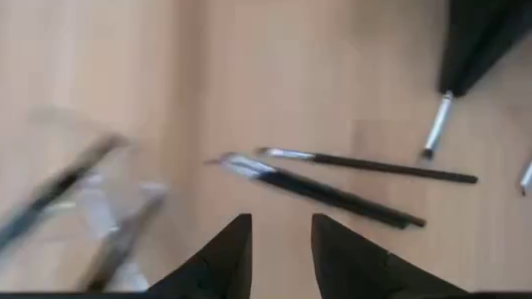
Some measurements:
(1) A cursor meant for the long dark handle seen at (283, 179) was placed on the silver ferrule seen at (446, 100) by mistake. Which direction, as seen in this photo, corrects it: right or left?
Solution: Left
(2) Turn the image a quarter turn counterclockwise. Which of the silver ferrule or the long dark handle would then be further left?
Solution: The silver ferrule
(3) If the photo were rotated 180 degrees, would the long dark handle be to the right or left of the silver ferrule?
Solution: Right
